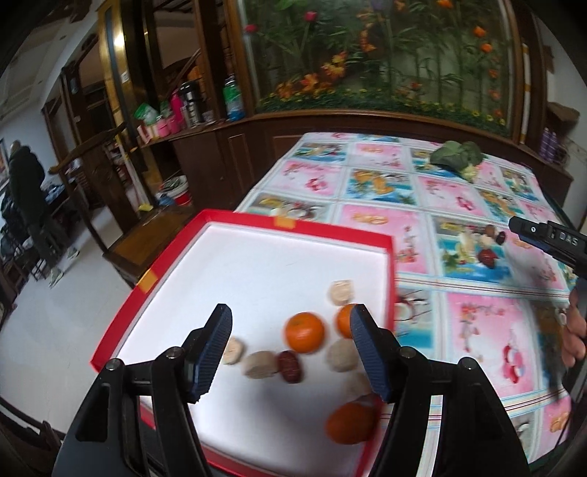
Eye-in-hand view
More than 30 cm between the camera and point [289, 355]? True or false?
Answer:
False.
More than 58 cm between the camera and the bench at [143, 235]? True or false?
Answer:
True.
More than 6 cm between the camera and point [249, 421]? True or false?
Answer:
True.
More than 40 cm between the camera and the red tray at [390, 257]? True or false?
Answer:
False.
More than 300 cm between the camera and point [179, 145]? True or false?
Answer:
False.
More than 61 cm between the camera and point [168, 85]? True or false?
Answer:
True.
